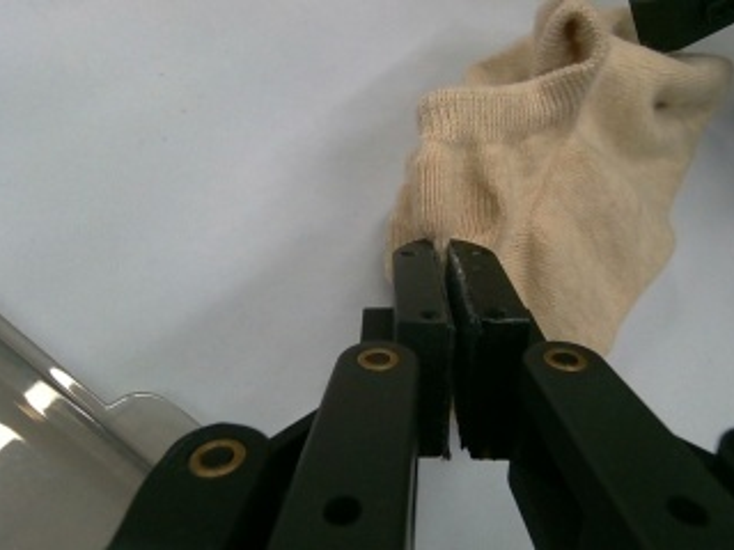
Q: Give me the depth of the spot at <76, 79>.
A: It's about 4.8 inches away.
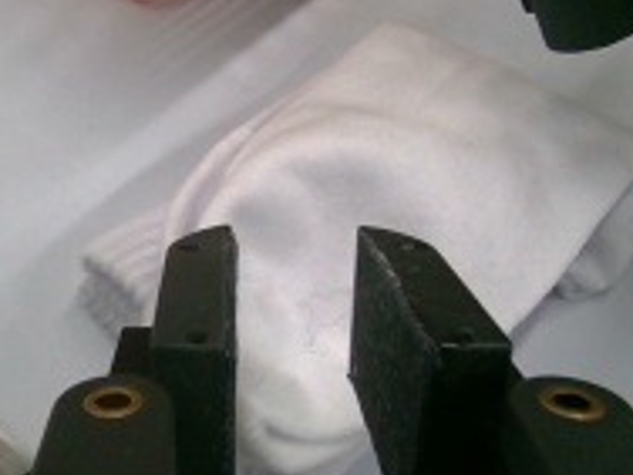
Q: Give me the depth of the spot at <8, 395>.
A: It's about 5.7 inches away.
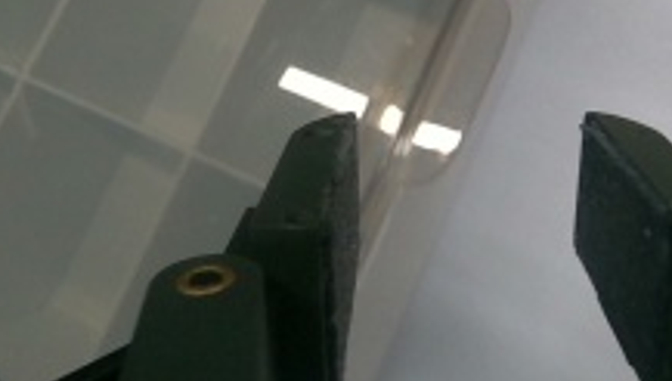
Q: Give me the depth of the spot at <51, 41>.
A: It's about 8.0 inches away.
